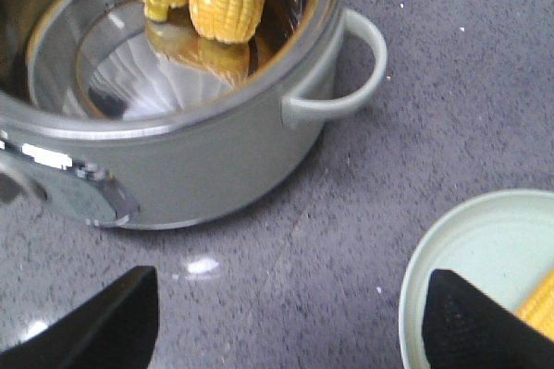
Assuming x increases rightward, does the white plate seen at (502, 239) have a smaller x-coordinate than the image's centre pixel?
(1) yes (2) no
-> 2
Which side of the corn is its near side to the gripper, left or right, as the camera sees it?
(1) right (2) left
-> 1
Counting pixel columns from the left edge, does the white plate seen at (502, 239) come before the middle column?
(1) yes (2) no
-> 2
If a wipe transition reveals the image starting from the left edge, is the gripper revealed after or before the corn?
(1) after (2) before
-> 1
